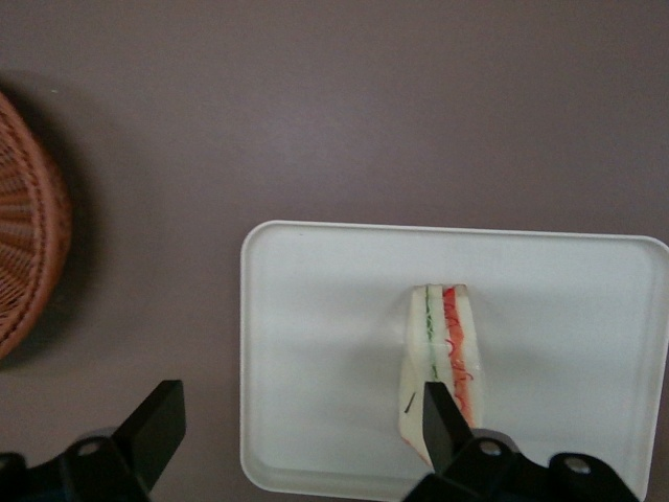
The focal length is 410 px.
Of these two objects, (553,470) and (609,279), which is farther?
(609,279)

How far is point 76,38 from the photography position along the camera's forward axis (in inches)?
14.34

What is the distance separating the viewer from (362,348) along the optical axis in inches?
14.92

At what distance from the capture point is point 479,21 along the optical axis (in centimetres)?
33.7

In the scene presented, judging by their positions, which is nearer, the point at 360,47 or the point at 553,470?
the point at 553,470

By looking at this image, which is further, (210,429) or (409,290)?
(210,429)

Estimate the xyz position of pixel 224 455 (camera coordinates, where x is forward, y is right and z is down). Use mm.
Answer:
(406, -114, 200)

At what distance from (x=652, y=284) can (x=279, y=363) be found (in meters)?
0.341

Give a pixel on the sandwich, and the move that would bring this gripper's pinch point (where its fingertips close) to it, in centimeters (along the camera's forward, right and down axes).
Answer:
(441, 361), offset (15.2, 9.3, 2.9)

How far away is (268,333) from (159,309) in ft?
0.358

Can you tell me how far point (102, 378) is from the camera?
1.328 ft

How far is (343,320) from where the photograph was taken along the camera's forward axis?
377mm

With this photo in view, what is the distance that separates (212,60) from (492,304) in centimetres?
33.2

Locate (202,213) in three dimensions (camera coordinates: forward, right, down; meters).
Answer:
(0.376, -0.126, -0.040)

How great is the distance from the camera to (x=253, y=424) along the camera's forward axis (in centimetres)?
39.7

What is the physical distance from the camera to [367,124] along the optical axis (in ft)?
1.164

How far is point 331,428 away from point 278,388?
64 mm

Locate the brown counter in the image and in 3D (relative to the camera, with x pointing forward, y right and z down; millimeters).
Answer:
[315,116], at (358, -20, -123)

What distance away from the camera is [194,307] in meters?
0.389
